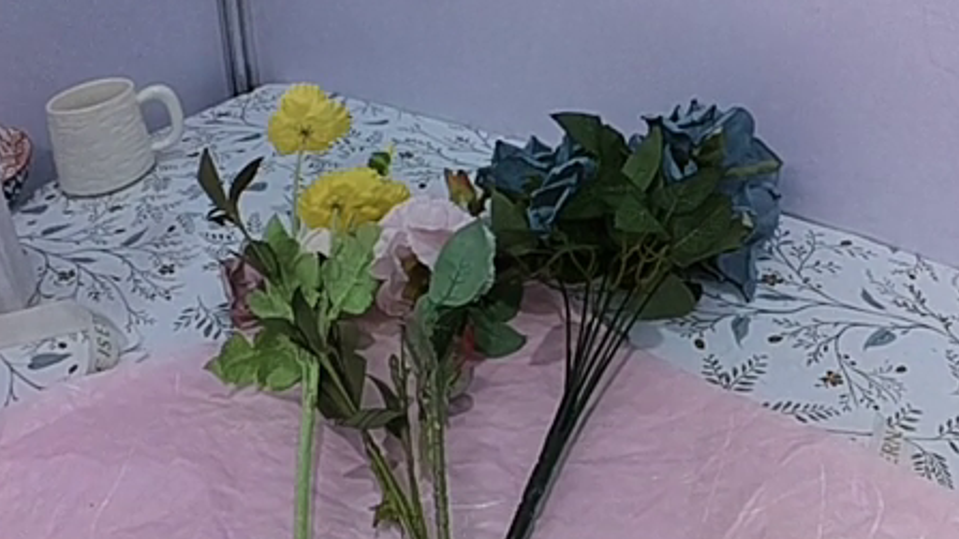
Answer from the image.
> If the picture were mirrored vertically, on which side of the green leaf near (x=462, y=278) would the cream mug show up, left or right?
left
> With columns numbered from the left edge, is the column shift that would bring the cream mug to the centre positive or negative?
positive
